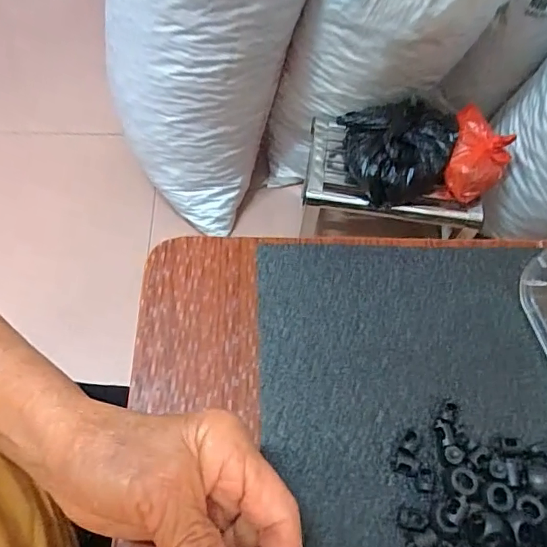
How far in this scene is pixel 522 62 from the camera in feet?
2.794

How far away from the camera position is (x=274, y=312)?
0.310 m

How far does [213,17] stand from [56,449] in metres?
0.666

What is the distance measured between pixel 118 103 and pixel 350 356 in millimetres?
747

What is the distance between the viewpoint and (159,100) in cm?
80.8

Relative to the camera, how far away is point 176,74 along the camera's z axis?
777 mm

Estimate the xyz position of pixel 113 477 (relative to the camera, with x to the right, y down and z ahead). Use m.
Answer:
(-0.065, 0.082, 0.200)

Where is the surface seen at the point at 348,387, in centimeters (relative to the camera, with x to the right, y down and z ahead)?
(4.4, 6.6, 28.9)

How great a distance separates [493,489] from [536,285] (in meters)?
0.133

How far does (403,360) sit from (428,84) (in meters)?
0.655

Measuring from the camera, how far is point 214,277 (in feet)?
1.094

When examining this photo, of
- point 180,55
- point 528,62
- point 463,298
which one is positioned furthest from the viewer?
point 528,62

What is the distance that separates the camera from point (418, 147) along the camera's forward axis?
781 mm

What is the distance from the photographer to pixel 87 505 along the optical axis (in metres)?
0.210

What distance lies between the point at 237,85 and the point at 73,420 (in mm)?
694

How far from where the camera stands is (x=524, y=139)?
2.514 ft

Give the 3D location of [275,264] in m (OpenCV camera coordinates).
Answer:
(0.001, -0.006, 0.329)

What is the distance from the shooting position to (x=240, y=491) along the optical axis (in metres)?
0.204

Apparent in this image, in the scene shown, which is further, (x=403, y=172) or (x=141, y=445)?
(x=403, y=172)

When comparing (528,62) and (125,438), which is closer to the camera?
(125,438)

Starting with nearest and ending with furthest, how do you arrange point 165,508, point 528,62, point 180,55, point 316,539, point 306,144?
point 165,508 → point 316,539 → point 180,55 → point 528,62 → point 306,144

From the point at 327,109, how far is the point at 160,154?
1.045ft

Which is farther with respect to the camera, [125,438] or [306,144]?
[306,144]
